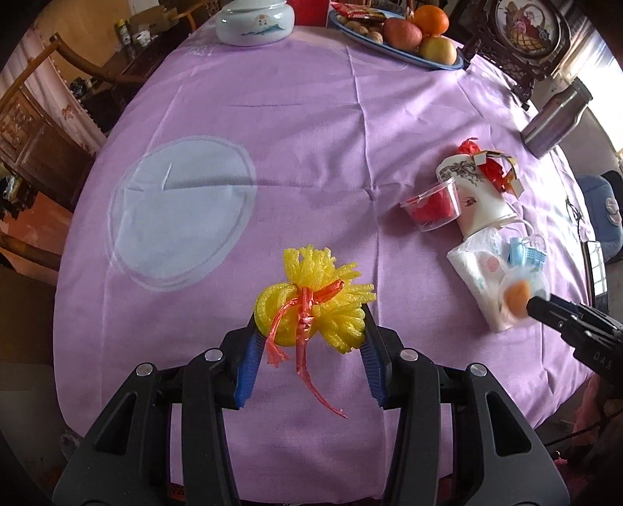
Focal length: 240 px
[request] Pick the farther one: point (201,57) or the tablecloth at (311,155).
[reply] Point (201,57)
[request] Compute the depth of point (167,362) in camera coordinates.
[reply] 14.9 cm
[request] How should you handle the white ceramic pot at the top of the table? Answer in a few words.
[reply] Gently, since it could break.
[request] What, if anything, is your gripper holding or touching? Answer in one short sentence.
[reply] A yellow, bumpy bundle tied with a red ribbon is between the gripper's fingers.
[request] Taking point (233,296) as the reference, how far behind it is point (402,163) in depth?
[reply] 5.4 cm
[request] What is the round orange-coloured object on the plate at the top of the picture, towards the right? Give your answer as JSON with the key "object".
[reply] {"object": "orange"}
